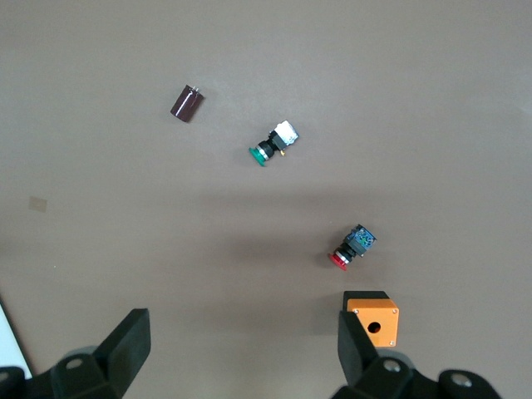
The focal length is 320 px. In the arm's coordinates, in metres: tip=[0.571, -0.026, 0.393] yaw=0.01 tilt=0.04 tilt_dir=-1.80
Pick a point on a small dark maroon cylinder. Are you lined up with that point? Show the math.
Small dark maroon cylinder: at (184, 110)
Spot straight below the gripper: (261, 201)
Error right in the image ≈ -0.120 m
Error up in the image ≈ 0.149 m
Image right, in the arm's axes = (cos(yaw), sin(yaw)) = (cos(0.01), sin(0.01)) = (1.000, 0.010)
Image up, in the arm's axes = (-sin(yaw), cos(yaw)) = (-0.010, 1.000)
Move = error right × image right + error up × image up = -0.120 × (1.000, 0.010) + 0.149 × (-0.010, 1.000) = (-0.121, 0.148) m
Target = tip + move = (0.571, -0.026) + (-0.121, 0.148) = (0.450, 0.122) m
Length of the move = √((-0.121)² + 0.148²) = 0.191 m
Lined up (within 0.02 m)? 0.191 ≥ 0.02, so no
